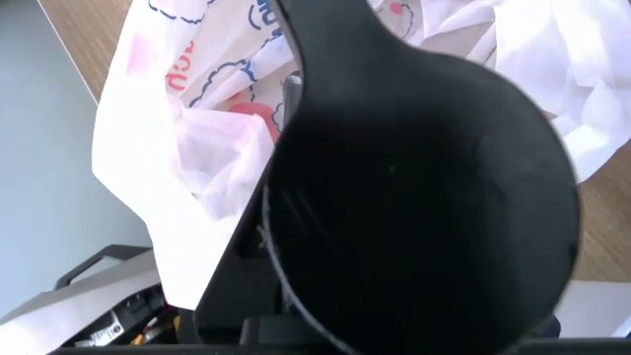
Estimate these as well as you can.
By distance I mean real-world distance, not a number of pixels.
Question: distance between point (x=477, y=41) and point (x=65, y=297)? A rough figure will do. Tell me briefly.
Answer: Approximately 1028 mm.

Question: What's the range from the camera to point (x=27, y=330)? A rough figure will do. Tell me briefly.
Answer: About 768 mm from the camera.

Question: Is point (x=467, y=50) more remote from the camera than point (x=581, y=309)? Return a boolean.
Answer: True

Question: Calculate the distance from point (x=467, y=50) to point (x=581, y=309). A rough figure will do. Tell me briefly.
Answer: About 200 mm apart.

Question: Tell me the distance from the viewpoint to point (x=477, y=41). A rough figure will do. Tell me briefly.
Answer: It's 268 mm away.

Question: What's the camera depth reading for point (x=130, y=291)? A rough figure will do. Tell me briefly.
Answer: Depth: 814 mm.

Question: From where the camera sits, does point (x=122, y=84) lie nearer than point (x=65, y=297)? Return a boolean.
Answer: True

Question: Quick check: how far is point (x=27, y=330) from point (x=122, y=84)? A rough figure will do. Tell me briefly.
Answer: Roughly 962 mm in a straight line.

